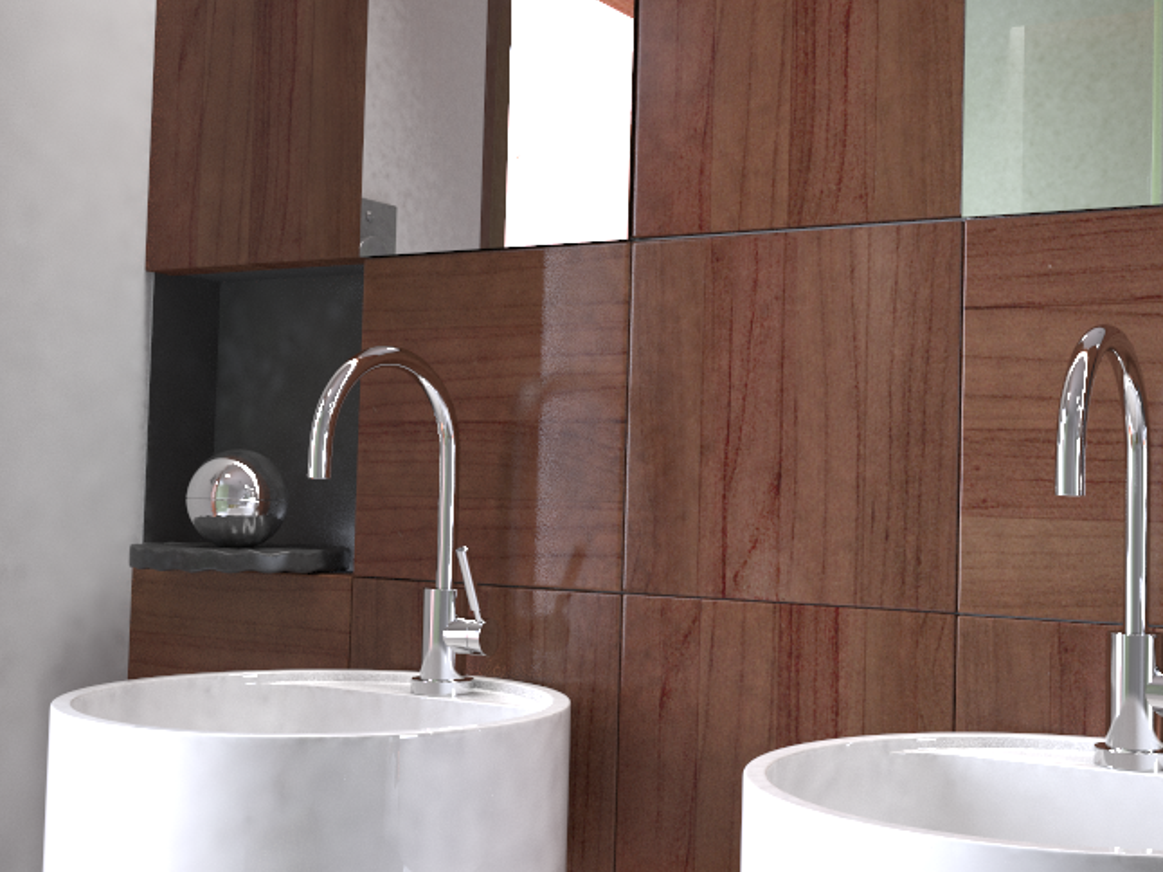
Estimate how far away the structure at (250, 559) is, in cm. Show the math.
Edge pixels: (129, 555), (345, 562)
True size ≈ 22.5 cm
Size in pixels = √((345 − 129)² + (562 − 555)²) = 216 px
Focal length ≈ 1600 px
Depth = focal length × true size / size in pixels = 1600 × 22.5 / 216 = 166.7 cm
